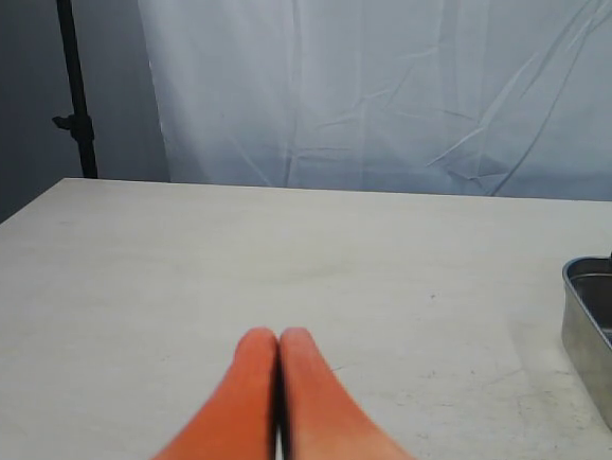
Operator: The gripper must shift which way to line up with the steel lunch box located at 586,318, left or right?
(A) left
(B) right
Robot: B
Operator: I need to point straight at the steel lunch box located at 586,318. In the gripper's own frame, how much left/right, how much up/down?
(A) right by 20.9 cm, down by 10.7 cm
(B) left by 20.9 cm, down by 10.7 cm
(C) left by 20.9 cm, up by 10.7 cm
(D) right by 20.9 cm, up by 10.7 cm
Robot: A
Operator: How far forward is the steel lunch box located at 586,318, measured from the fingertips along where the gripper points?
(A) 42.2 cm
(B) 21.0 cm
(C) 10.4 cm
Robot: B
